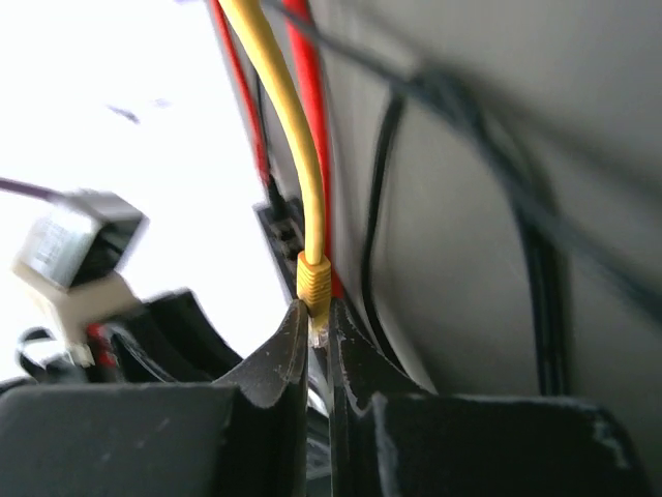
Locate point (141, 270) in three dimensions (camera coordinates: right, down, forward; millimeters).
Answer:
(-270, 27, 574)

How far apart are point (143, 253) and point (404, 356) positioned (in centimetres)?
51.3

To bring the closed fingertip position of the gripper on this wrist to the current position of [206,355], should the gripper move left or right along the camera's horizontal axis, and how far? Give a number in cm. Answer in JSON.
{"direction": "left", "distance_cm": 6.4}

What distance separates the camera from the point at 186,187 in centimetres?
52.2

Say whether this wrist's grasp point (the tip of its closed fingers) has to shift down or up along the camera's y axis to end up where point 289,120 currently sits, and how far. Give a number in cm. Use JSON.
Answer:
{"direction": "up", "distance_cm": 5.2}

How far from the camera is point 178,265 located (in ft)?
1.94

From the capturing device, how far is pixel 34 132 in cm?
42.6

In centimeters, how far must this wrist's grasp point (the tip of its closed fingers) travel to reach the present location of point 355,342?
5.0

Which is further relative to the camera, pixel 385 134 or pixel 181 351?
pixel 181 351

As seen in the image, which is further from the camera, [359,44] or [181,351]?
[181,351]

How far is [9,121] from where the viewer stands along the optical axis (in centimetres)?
41.3

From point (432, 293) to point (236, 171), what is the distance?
1.564ft

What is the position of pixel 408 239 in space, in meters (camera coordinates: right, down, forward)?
(0.018, -0.003, 0.092)

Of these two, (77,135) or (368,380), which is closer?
(368,380)

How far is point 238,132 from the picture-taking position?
497 millimetres

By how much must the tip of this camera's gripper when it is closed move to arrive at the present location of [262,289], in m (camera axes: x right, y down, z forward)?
(-0.110, 0.042, 0.525)

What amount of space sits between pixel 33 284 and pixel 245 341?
0.58 metres

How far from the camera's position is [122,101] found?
0.44 meters

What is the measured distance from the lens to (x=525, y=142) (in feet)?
0.15

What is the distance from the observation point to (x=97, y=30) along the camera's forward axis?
391mm

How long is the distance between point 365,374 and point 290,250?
13.1cm

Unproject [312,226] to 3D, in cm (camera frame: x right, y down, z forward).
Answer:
(-0.5, -0.8, 12.2)

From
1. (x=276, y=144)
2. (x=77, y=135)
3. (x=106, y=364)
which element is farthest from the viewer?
(x=77, y=135)

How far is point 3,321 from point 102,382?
47.1cm

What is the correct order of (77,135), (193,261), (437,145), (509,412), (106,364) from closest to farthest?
1. (509,412)
2. (437,145)
3. (106,364)
4. (77,135)
5. (193,261)

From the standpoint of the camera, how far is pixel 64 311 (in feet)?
0.58

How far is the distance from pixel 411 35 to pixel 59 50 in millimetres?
462
